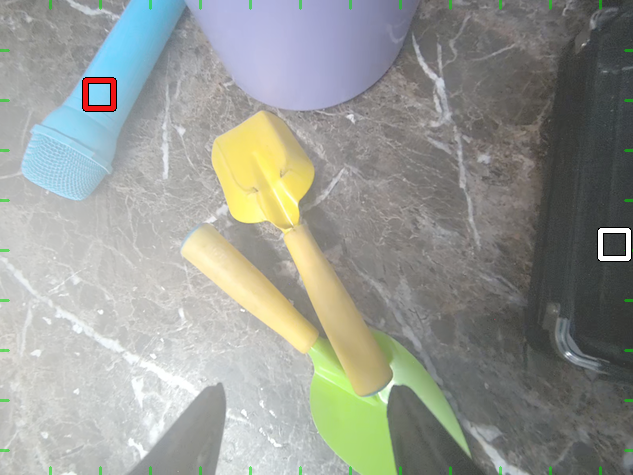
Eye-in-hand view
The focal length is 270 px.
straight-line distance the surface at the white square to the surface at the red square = 35.9 cm
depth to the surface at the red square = 19.2 cm
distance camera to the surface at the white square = 17.1 cm
